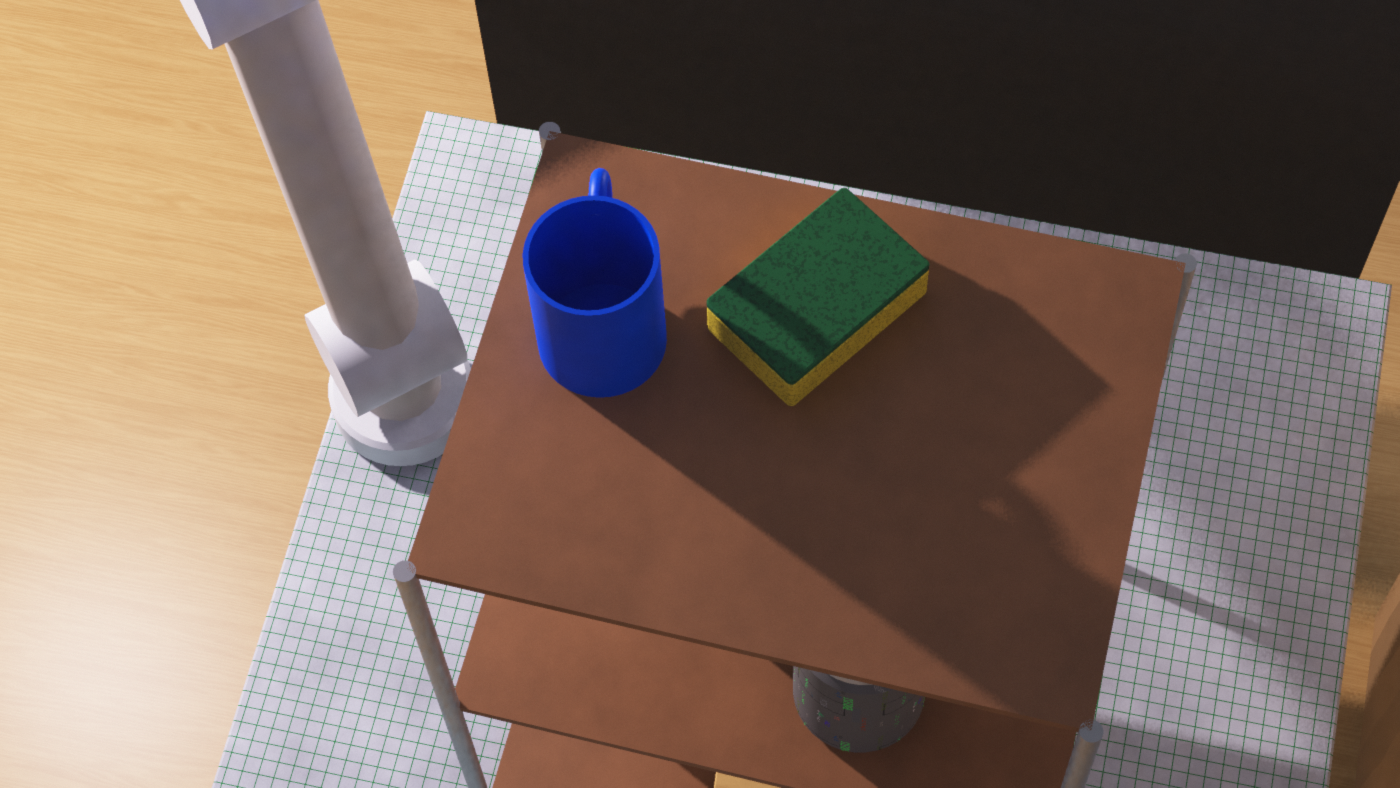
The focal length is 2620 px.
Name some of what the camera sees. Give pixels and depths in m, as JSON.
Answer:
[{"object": "mug", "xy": [596, 274], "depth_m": 1.474}]

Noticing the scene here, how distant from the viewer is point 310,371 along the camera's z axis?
8.854ft

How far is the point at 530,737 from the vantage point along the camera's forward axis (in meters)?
1.827

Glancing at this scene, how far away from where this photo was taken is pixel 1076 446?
1436mm

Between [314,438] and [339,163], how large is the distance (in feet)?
3.389

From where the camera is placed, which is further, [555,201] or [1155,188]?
[1155,188]

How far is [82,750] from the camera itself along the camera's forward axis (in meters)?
2.525

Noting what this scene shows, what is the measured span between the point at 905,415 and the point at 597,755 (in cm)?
48.0

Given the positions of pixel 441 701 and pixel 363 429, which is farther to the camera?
pixel 363 429

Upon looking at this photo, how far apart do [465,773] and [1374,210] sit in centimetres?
94.0

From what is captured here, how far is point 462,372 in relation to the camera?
1.923 m

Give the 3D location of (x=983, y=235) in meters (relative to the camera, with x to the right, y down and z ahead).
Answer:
(0.162, -0.091, 1.496)

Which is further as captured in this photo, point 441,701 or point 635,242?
point 441,701

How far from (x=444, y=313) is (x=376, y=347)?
53 mm

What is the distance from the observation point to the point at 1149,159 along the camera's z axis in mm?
2183

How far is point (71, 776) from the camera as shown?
251.4cm

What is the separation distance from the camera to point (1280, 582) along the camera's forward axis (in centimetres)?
187.0

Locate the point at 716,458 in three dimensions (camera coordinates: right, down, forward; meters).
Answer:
(0.009, 0.035, 1.439)
